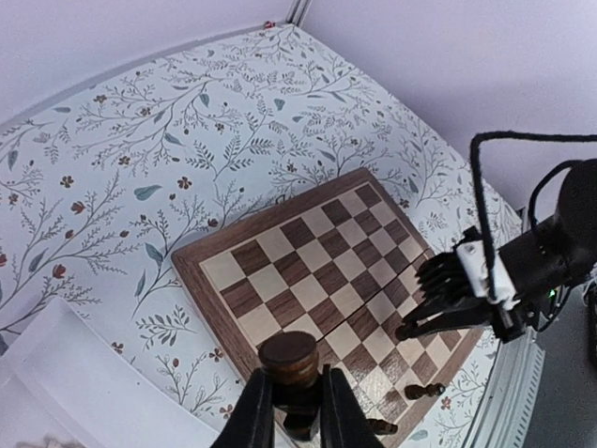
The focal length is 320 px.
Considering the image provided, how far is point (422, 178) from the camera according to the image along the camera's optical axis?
516 mm

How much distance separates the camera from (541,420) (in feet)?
1.155

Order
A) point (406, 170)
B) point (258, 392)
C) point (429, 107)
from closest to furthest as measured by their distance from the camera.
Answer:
point (258, 392)
point (406, 170)
point (429, 107)

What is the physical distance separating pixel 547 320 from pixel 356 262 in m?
0.450

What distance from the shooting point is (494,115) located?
1.832 feet

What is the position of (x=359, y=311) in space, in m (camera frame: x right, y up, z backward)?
(0.063, -0.090, -0.320)

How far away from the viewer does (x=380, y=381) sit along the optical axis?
0.943 feet

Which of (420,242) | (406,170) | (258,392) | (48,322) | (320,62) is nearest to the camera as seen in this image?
(258,392)

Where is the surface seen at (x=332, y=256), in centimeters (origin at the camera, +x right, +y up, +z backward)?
(3.7, -3.5, -34.3)

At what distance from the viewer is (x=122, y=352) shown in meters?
0.242

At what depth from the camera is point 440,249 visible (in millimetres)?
449

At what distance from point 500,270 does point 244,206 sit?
27.2 centimetres

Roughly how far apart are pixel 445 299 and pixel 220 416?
0.214 metres

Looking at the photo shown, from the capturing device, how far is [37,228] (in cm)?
25.8

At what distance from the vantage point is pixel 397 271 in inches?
14.29

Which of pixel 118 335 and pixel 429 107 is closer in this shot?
pixel 118 335

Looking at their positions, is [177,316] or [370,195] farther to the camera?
[370,195]

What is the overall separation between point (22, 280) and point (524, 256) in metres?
0.451

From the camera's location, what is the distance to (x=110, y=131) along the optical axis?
347mm

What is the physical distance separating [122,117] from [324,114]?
0.312m

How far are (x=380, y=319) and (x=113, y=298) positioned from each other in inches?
10.66

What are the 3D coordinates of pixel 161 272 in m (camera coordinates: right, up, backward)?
(-0.134, -0.048, -0.293)

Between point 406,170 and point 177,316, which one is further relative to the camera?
point 406,170
